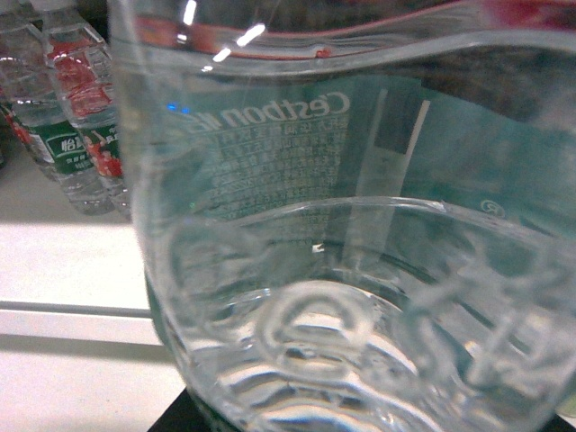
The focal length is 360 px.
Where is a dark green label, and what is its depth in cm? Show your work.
Location: (58, 141)
Edges: (48, 125), (75, 171)
Span in pixels = √((75 − 48)² + (171 − 125)²) = 53 px
True span ≈ 5.1 cm
Distance = focal length × true span / span in pixels = 360 × 5.1 / 53 = 34.6 cm
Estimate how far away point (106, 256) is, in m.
0.365
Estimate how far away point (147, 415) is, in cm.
48.6
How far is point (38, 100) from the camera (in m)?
0.333
